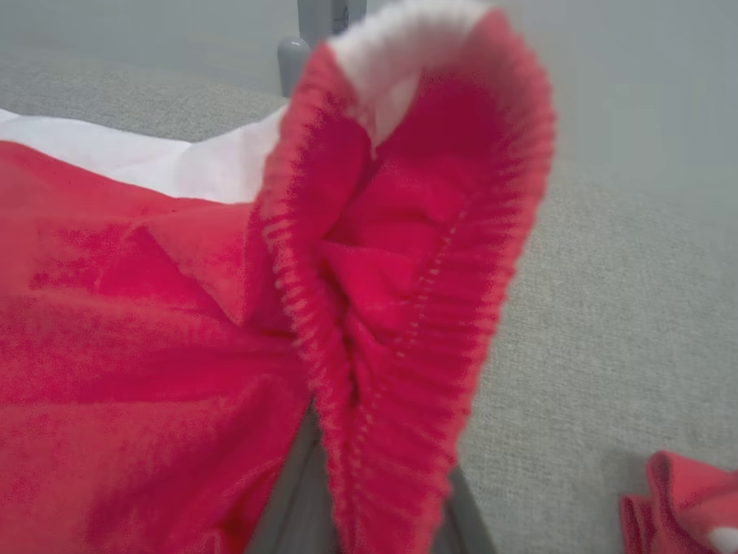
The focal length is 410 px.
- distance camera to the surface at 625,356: 13.6cm.
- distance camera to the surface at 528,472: 11.2cm.
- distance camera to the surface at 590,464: 11.3cm.
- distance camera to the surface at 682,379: 13.0cm.
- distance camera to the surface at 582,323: 14.4cm.
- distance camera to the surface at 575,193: 19.1cm.
